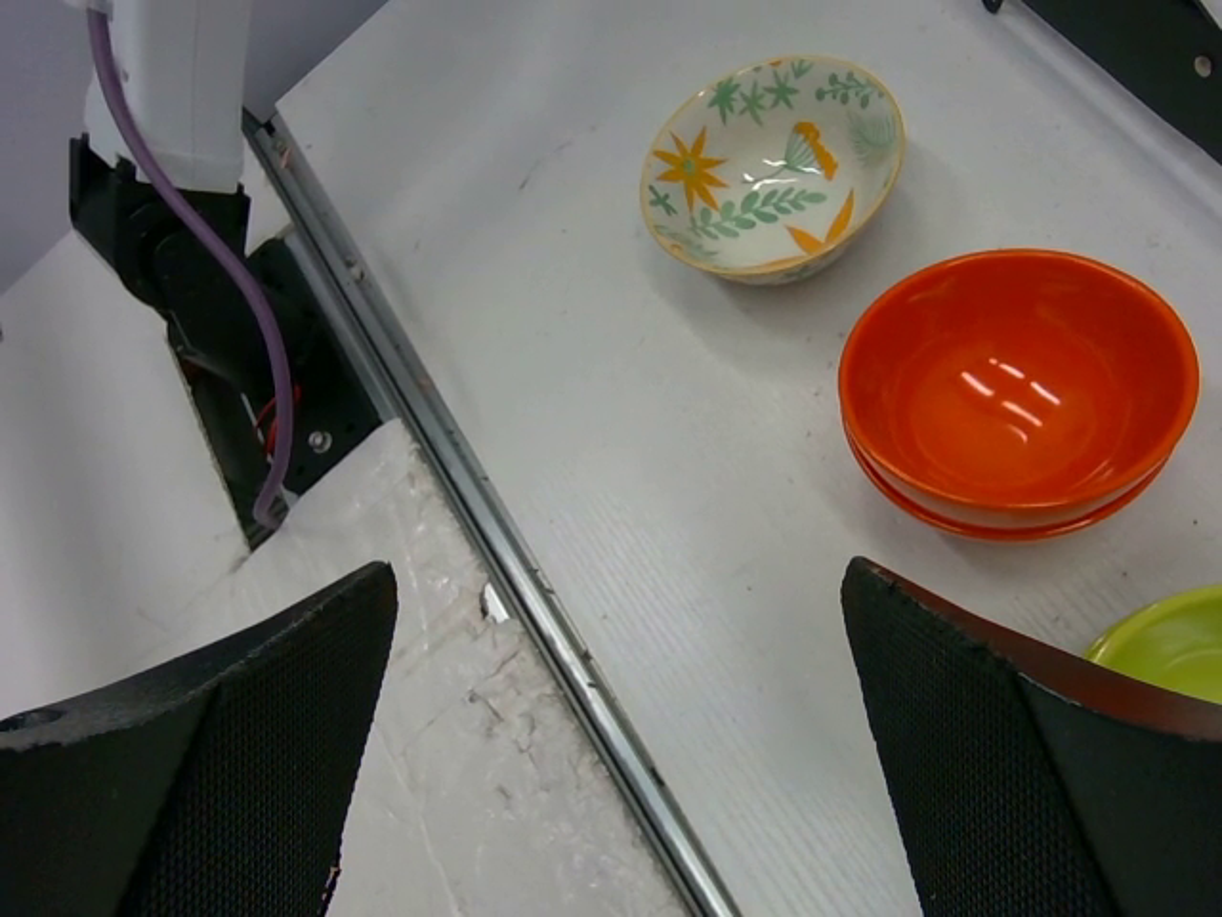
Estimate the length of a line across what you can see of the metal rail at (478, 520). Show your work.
True size ≈ 2.4 cm
Edges: (464, 529), (504, 506)
Apparent size = sqrt((504 - 464)^2 + (529 - 506)^2) = 46 px
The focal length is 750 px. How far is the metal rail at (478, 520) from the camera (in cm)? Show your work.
Depth = focal length * true size / apparent size = 750 * 2.4 / 46 = 39.1 cm
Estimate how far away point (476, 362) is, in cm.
43.5
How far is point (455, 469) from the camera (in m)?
0.413
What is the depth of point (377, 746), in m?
0.372
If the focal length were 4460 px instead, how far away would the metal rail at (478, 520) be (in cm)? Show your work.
Depth = focal length * true size / apparent size = 4460 * 2.4 / 46 = 232.7 cm
